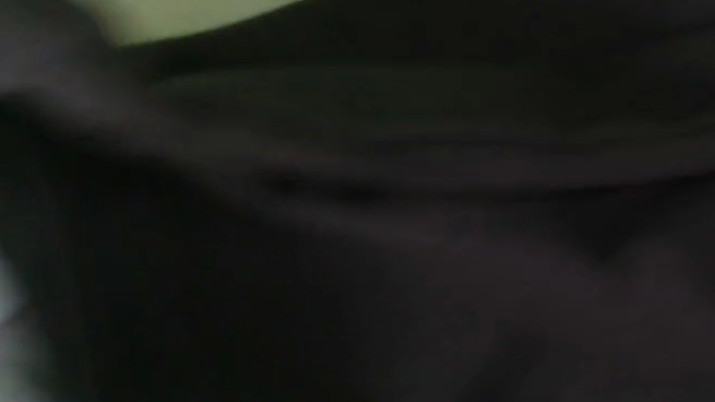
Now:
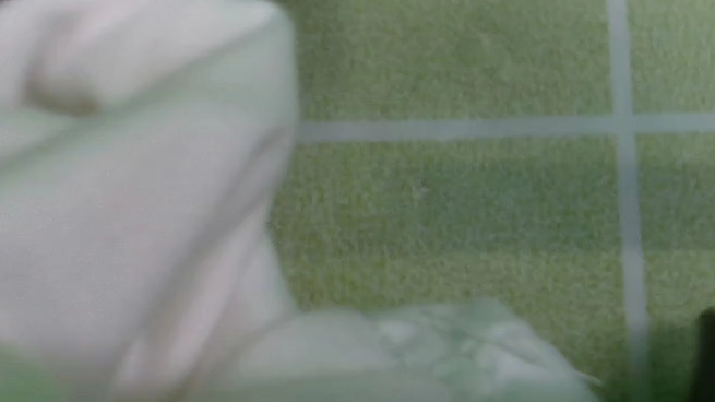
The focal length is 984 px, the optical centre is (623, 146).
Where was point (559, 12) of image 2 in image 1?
out of view
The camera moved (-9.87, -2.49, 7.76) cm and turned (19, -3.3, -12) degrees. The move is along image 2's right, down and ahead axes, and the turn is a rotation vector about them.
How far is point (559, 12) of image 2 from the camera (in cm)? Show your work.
Same point in image 1: out of view, so can't triangulate
Depth by eye ≈ 12.7 cm
